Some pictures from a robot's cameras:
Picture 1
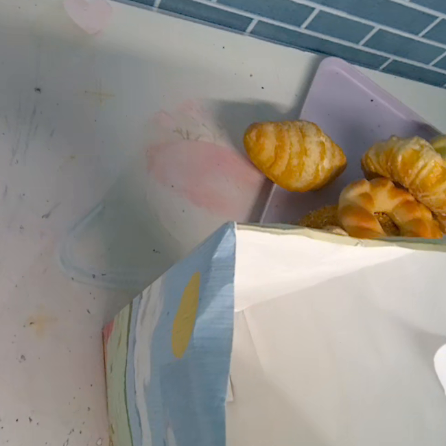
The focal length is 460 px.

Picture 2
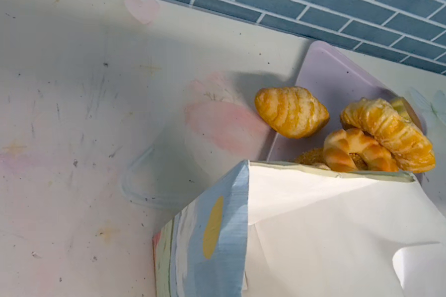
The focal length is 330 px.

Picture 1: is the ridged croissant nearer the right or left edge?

right

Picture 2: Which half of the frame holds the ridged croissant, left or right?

right

